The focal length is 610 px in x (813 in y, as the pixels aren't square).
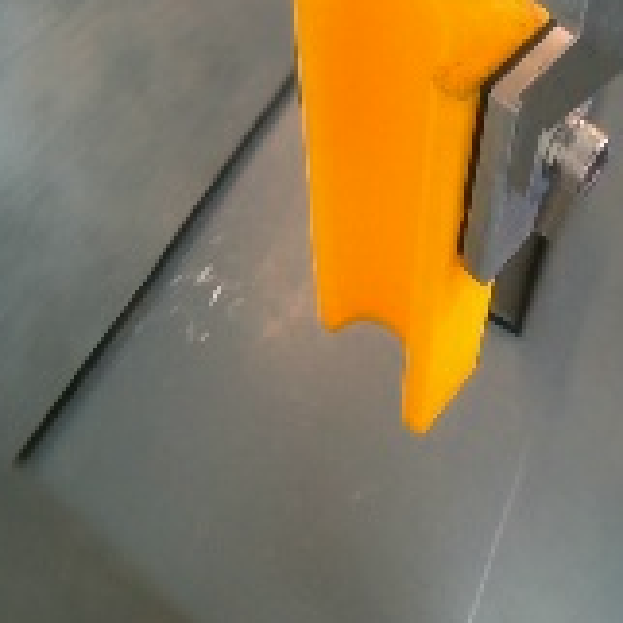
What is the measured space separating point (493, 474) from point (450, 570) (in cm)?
4.9

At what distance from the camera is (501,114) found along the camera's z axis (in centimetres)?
10.2

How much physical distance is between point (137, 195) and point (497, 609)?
11.35 inches

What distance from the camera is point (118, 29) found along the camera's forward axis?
16.00 inches

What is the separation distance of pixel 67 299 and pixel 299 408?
14.9 centimetres

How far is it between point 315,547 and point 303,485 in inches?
1.07

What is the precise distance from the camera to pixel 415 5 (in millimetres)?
123

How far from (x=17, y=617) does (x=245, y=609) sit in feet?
0.345

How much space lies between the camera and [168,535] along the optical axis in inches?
13.52

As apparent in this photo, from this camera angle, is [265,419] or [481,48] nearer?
[481,48]

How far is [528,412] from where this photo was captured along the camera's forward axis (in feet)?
1.164

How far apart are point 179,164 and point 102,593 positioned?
0.698ft

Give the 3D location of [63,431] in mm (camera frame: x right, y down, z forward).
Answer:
(-146, 53, 375)

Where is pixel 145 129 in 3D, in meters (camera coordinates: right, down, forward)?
(-0.110, -0.091, 0.412)

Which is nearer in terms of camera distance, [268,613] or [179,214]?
[268,613]

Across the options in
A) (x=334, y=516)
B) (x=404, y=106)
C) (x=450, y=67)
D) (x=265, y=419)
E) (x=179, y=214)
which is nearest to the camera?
(x=450, y=67)

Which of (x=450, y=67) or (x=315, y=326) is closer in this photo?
(x=450, y=67)

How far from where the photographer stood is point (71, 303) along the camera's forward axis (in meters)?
0.380

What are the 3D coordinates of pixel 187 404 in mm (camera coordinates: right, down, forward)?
(-74, 42, 376)

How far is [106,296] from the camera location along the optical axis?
392 millimetres

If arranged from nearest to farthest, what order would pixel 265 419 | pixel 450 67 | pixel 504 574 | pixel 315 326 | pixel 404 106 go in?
pixel 450 67, pixel 404 106, pixel 504 574, pixel 265 419, pixel 315 326

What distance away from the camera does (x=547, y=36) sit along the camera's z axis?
104 mm

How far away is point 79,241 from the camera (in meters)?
0.385
